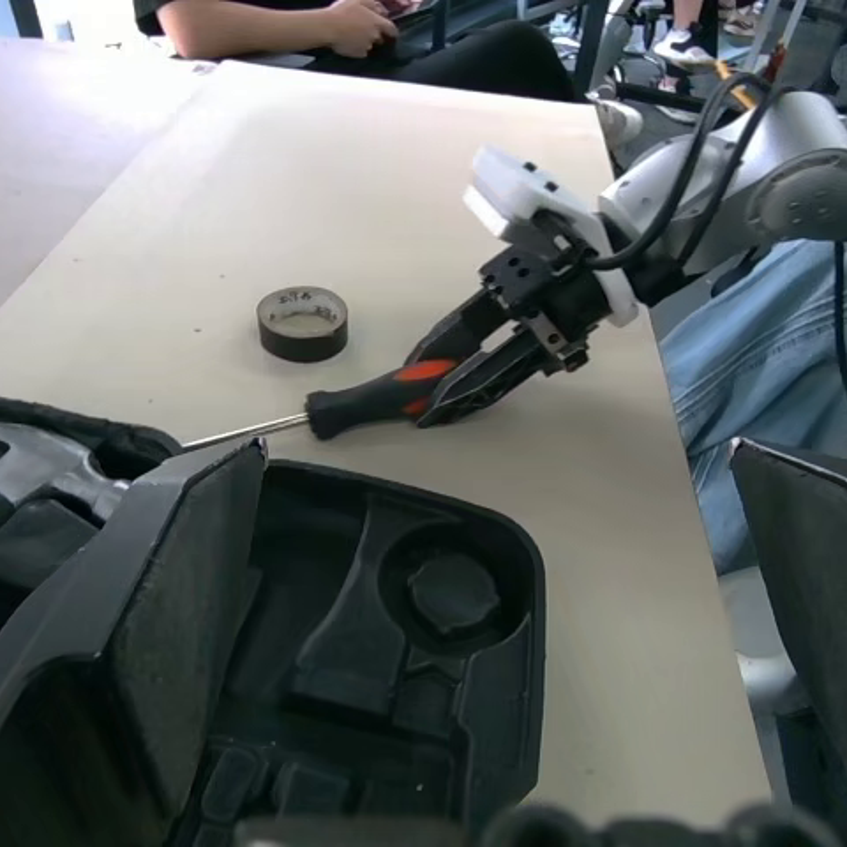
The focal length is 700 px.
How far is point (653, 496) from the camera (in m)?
0.337
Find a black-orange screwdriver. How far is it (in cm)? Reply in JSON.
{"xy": [399, 396], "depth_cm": 34.7}
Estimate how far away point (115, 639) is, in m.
0.060
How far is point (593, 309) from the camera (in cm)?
33.1
